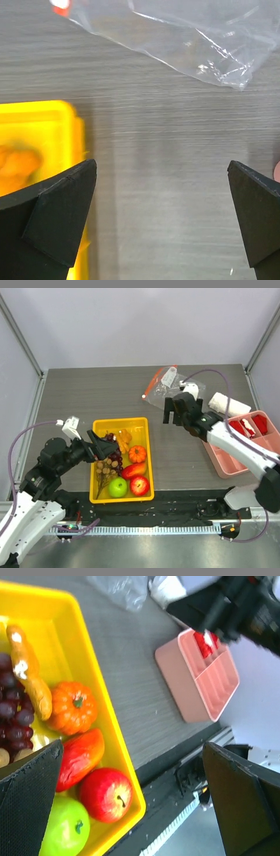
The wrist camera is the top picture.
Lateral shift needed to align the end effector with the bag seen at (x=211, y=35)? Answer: right 2.6 in
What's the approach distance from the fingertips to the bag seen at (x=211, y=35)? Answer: approx. 9.0 in
